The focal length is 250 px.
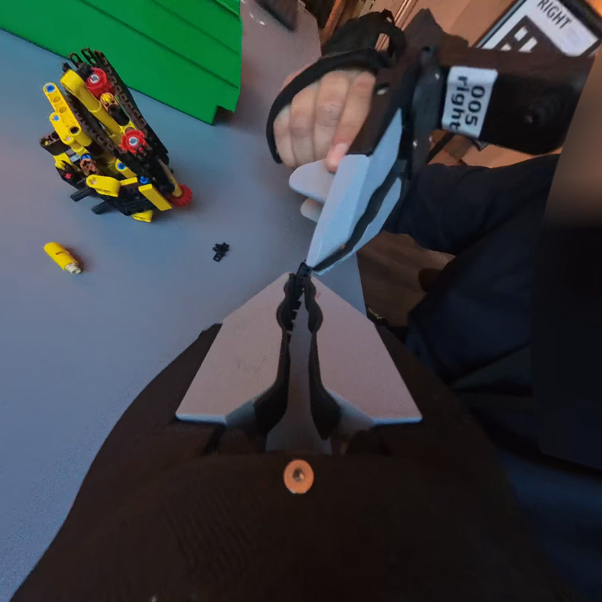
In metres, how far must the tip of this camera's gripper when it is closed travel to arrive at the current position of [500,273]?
0.270

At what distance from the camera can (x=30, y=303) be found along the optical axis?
129 millimetres

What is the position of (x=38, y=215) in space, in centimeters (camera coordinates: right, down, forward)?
(-15.8, -5.1, 15.3)

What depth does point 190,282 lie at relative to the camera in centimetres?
17.9

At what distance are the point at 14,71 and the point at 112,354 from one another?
251 mm

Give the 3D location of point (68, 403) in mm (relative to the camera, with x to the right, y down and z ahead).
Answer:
(-108, 48, 117)

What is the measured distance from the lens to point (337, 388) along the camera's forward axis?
2.81 inches

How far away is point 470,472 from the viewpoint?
5.4 cm

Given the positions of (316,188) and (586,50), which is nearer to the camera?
(316,188)

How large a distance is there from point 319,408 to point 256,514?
32 millimetres

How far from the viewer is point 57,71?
8.69 inches

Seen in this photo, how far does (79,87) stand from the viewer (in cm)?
12.8

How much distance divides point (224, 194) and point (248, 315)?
0.189 m

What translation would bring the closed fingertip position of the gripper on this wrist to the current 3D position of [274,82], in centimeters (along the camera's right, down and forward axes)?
(-5.0, -39.3, 32.0)

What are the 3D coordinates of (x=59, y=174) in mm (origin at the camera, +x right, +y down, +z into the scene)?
(-164, -86, 172)

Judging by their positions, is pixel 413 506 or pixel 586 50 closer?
pixel 413 506

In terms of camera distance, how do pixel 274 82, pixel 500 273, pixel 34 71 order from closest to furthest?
pixel 34 71 < pixel 500 273 < pixel 274 82

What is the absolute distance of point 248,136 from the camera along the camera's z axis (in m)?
0.322

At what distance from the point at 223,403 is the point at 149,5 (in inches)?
12.55

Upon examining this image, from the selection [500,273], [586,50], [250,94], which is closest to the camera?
[500,273]

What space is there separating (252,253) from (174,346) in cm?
10.4

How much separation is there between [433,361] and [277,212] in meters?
0.279

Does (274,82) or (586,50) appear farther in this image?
(586,50)

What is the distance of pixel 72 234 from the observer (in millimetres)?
157

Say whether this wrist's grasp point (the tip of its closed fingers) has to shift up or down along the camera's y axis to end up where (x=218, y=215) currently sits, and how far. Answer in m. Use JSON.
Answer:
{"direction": "up", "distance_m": 0.061}

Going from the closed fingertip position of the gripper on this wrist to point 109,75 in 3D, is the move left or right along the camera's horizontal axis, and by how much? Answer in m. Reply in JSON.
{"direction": "left", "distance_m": 0.104}

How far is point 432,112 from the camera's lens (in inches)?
6.96
